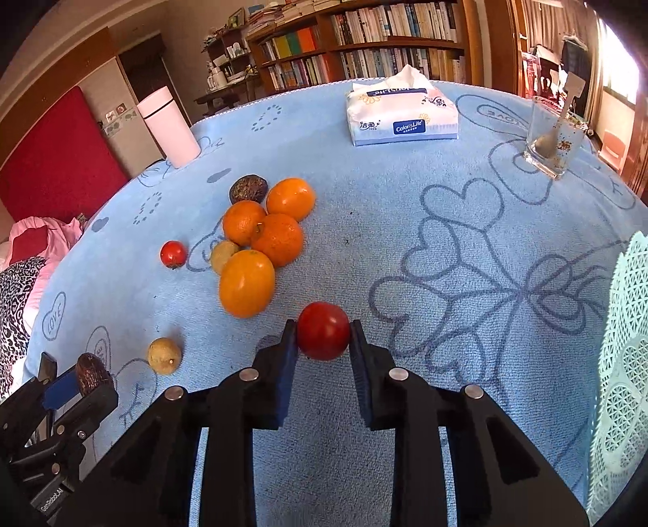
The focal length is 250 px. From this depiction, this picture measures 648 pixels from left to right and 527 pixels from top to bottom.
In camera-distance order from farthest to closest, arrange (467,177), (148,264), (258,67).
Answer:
(258,67) → (148,264) → (467,177)

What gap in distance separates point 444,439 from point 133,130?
3.889 meters

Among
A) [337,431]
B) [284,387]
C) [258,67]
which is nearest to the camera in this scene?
[284,387]

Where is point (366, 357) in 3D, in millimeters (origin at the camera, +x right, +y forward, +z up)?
(18, 90, -35)

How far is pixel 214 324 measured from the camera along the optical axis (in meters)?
0.165

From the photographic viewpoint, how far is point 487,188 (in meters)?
0.173

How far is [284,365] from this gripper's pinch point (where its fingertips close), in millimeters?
47

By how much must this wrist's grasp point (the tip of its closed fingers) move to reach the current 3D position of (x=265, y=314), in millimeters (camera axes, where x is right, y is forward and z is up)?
(-38, 32, 4)

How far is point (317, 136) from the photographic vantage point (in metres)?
0.292

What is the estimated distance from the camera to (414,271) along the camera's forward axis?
15.1cm

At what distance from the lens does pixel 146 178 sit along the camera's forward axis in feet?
1.193

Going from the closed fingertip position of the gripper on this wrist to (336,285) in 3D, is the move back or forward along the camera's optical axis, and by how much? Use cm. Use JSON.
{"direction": "forward", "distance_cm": 3.1}

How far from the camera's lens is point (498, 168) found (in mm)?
184

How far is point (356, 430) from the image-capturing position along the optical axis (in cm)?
10.5

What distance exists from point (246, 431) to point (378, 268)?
127mm

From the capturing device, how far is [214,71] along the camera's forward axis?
1765mm

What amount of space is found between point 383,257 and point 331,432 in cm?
11.3

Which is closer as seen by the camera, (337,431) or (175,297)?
(337,431)

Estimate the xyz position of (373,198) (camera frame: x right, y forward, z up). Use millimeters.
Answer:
(43, 198, 56)

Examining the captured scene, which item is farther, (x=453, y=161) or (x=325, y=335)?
(x=453, y=161)

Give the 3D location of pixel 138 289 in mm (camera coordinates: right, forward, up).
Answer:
(-191, 209, -25)

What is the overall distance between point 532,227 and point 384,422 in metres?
0.183

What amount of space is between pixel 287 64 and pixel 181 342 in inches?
76.52

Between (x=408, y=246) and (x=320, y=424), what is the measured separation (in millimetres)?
125

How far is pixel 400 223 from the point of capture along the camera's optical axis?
0.576ft

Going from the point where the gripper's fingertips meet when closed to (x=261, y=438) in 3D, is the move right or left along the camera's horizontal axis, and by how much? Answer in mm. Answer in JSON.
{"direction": "left", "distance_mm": 34}

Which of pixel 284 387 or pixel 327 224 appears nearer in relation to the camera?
pixel 284 387
